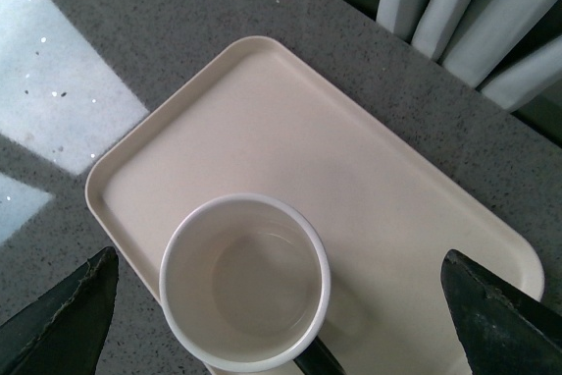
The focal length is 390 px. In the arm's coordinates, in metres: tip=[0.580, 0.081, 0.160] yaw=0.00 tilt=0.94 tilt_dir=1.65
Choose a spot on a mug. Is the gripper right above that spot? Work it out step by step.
Mug: at (244, 280)
Going straight down, the gripper lands at: (284, 314)
Error right in the image ≈ -0.030 m
Error up in the image ≈ 0.024 m
Image right, in the arm's axes = (cos(yaw), sin(yaw)) = (cos(0.00), sin(0.00)) = (1.000, 0.000)
Image up, in the arm's axes = (-sin(yaw), cos(yaw)) = (0.000, 1.000)
Move = error right · image right + error up · image up = -0.030 · (1.000, 0.000) + 0.024 · (0.000, 1.000) = (-0.030, 0.024) m
New position = tip + move = (0.580, 0.081) + (-0.030, 0.024) = (0.550, 0.105) m
Length of the move = √((-0.030)² + 0.024²) = 0.038 m
Lined up (within 0.02 m)? 0.038 ≥ 0.02, so no
